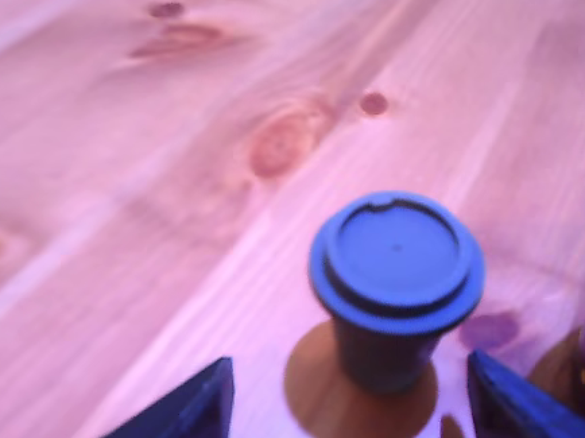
camera proximity point (x=282, y=22) vs point (x=510, y=200) = Point (x=510, y=200).
camera proximity point (x=162, y=418) vs point (x=298, y=31) = Point (x=162, y=418).
camera proximity point (x=181, y=394) vs point (x=450, y=197) = Point (x=181, y=394).
depth reading for point (x=294, y=355) = 0.154 m.
